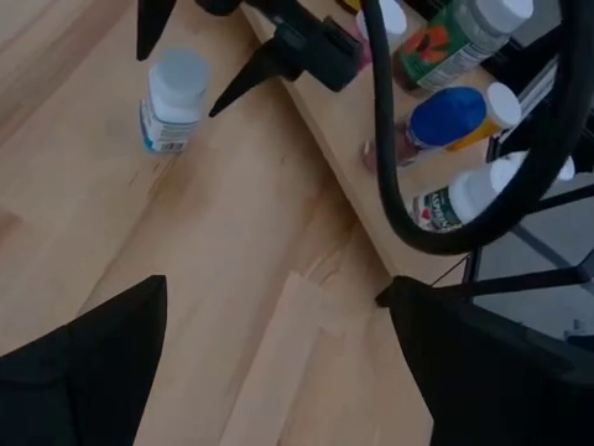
1. Which side of the frame, left or right, is free of the small white bottle @ (171, 107)? Format: JSON
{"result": "right"}
2. If a robot sorting these two by position mixed up its rule and ordered them right-to-left instead of left-to-right, which comes first, the white cap @ (504, 105) or the small white bottle @ (171, 107)? Format: JSON
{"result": "the white cap"}
